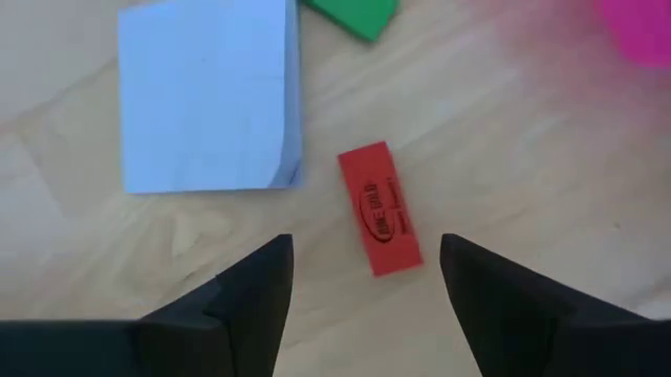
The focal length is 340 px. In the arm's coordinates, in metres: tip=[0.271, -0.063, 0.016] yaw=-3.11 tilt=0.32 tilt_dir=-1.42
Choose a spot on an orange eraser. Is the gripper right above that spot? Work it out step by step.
Orange eraser: at (367, 162)
Going straight down, the gripper lands at: (366, 238)
Error right in the picture ~ 0.000 m
Error up in the picture ~ 0.029 m
Picture right, in the arm's axes = (cos(yaw), sin(yaw)) = (cos(-3.11), sin(-3.11)) = (-1.000, -0.032)
Picture up, in the arm's axes = (-sin(yaw), cos(yaw)) = (0.032, -1.000)
Move = error right * picture right + error up * picture up = 0.000 * (-1.000, -0.032) + 0.029 * (0.032, -1.000) = (0.001, -0.029) m
Goal = tip + move = (0.271, -0.063) + (0.001, -0.029) = (0.272, -0.092) m
Length of the move = sqrt(0.001**2 + (-0.029)**2) = 0.029 m
Lined up (within 0.02 m)? 0.029 >= 0.02, so no
